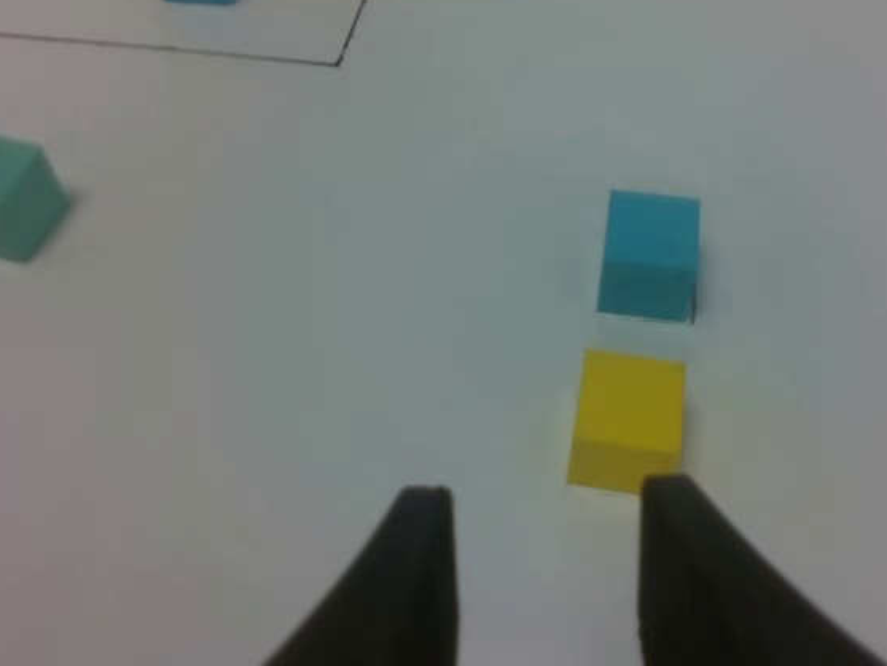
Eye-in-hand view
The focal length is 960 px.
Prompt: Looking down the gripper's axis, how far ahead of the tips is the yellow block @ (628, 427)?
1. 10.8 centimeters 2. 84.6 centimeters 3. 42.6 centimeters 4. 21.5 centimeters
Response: 4

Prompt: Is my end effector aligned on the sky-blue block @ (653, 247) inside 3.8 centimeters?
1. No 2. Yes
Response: 1

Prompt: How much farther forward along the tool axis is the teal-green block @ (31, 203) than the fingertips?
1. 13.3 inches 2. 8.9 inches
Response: 1

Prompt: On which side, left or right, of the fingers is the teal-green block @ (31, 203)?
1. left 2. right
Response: 1

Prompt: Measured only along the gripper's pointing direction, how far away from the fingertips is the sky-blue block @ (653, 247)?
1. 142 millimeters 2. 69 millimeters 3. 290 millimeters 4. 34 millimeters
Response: 3

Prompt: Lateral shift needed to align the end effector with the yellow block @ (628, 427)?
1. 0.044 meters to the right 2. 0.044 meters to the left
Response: 1

